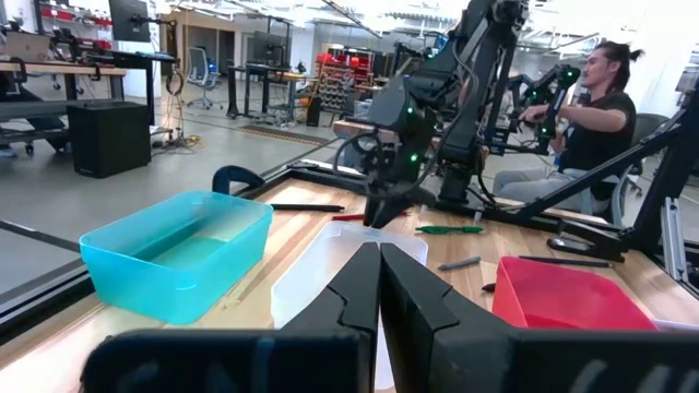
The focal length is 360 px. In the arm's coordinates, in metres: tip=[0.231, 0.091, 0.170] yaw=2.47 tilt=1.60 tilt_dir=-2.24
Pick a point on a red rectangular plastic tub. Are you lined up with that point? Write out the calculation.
Red rectangular plastic tub: at (552, 296)
Going straight down, the gripper lands: below the picture
Gap right in the picture ≈ 0.255 m
Gap up in the picture ≈ 0.270 m
Picture right, in the arm's axes = (cos(yaw), sin(yaw)) = (cos(2.47), sin(2.47)) = (-0.783, 0.622)
Picture up, in the arm's axes = (-sin(yaw), cos(yaw)) = (-0.622, -0.783)
Move = gap right * picture right + gap up * picture up = 0.255 * (-0.783, 0.622) + 0.270 * (-0.622, -0.783) = (-0.368, -0.053) m
Goal = tip + move = (0.231, 0.091) + (-0.368, -0.053) = (-0.137, 0.038) m
Length of the move = sqrt((-0.368)^2 + (-0.053)^2) = 0.372 m
Lined up (within 0.02 m)? 0.372 >= 0.02, so no
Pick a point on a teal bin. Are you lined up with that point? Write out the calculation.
Teal bin: at (168, 257)
Going straight down, the gripper lands: below the picture
Gap right in the picture ≈ -0.222 m
Gap up in the picture ≈ 0.304 m
Picture right, in the arm's axes = (cos(yaw), sin(yaw)) = (cos(2.47), sin(2.47)) = (-0.783, 0.622)
Picture up, in the arm's axes = (-sin(yaw), cos(yaw)) = (-0.622, -0.783)
Move = gap right * picture right + gap up * picture up = -0.222 * (-0.783, 0.622) + 0.304 * (-0.622, -0.783) = (-0.015, -0.376) m
Goal = tip + move = (0.231, 0.091) + (-0.015, -0.376) = (0.216, -0.285) m
Length of the move = sqrt((-0.015)^2 + (-0.376)^2) = 0.376 m
Lined up (within 0.02 m)? 0.376 >= 0.02, so no
